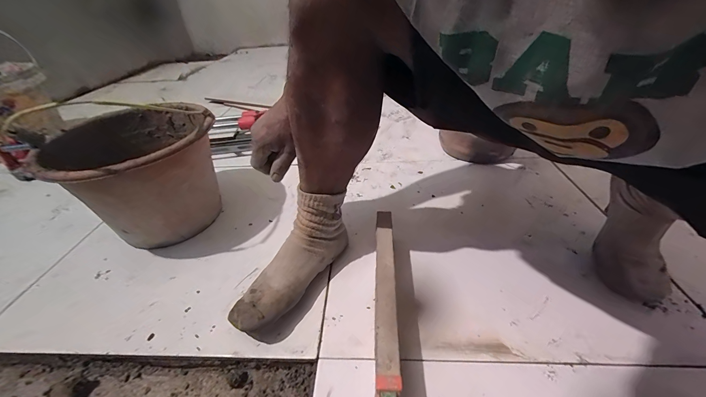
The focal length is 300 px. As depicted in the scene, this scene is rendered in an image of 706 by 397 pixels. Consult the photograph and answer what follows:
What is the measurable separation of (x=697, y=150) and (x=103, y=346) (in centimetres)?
64.4

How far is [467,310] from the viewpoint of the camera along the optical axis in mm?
413

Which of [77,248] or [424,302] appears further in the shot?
[77,248]

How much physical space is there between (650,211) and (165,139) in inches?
34.49

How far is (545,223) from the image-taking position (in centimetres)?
54.6

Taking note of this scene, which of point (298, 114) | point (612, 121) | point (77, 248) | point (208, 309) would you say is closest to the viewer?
point (612, 121)

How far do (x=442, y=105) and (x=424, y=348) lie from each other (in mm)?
300

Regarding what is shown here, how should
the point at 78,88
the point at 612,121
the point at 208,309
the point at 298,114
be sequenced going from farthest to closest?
the point at 78,88 > the point at 208,309 > the point at 298,114 > the point at 612,121

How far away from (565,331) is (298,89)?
17.38 inches

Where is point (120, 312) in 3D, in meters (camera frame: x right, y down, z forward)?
(-0.347, 0.170, 0.444)

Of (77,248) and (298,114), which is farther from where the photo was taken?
(77,248)

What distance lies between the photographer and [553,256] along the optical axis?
0.487 meters

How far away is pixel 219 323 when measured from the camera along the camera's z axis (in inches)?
16.60

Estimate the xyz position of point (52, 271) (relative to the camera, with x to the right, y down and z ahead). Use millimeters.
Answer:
(-531, 129, 527)

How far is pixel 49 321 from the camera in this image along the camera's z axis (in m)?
0.445

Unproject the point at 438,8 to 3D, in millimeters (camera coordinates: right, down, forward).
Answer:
(58, -130, 203)

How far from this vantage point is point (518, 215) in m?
0.573

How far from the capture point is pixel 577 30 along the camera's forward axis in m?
0.159

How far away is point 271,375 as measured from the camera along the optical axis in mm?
393

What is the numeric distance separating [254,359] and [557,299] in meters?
0.418

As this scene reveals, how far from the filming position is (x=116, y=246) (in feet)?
1.890

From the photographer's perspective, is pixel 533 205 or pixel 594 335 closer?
pixel 594 335

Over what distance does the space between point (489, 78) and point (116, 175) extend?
0.469 m
